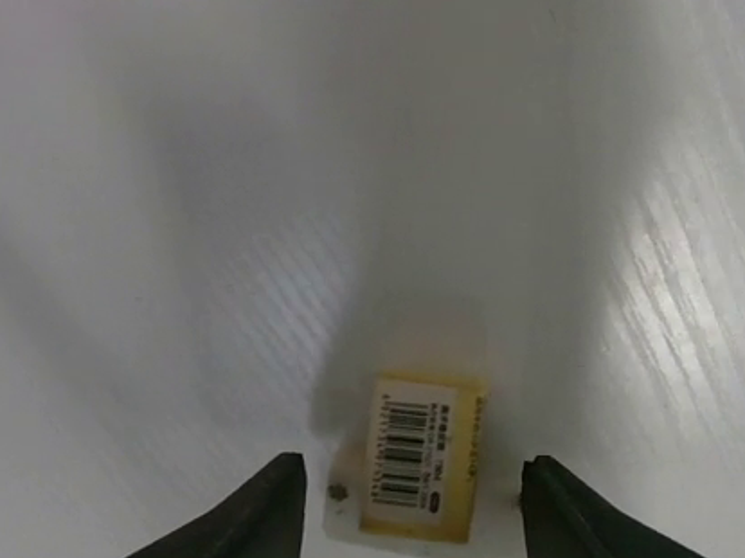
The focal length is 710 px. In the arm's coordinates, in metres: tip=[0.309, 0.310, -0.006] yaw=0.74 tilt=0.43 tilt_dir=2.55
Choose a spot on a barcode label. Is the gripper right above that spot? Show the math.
Barcode label: at (414, 413)
Spot straight below the gripper: (411, 466)
Error right in the picture ≈ 0.001 m
Error up in the picture ≈ 0.016 m
Picture right, in the arm's axes = (cos(yaw), sin(yaw)) = (cos(0.74), sin(0.74)) = (0.738, 0.674)
Picture up, in the arm's axes = (-sin(yaw), cos(yaw)) = (-0.674, 0.738)
Move = error right × picture right + error up × picture up = 0.001 × (0.738, 0.674) + 0.016 × (-0.674, 0.738) = (-0.010, 0.012) m
Target = tip + move = (0.309, 0.310) + (-0.010, 0.012) = (0.299, 0.322) m
Length of the move = √((-0.010)² + 0.012²) = 0.016 m
Lined up (within 0.02 m)? 0.016 < 0.02, so yes
